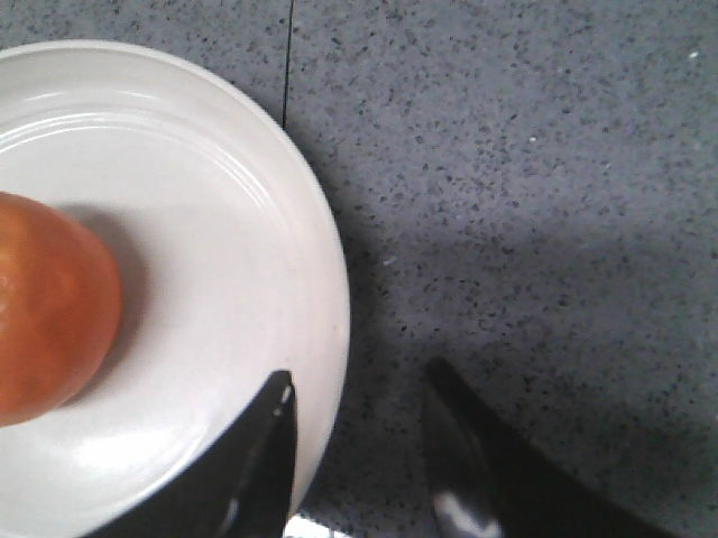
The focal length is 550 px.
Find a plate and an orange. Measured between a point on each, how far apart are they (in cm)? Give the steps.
Plate: at (126, 137), depth: about 21.4 cm
Orange: at (61, 302), depth: about 15.8 cm
Difference across the image: about 5.9 cm
Depth difference = 21.4 - 15.8 = 5.6 cm
Total distance = sqrt(difference across the image^2 + depth difference^2) = sqrt(5.9^2 + 5.6^2) = 8.1 cm
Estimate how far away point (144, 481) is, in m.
0.186
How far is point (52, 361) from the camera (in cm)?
15.8
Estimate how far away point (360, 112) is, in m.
0.218
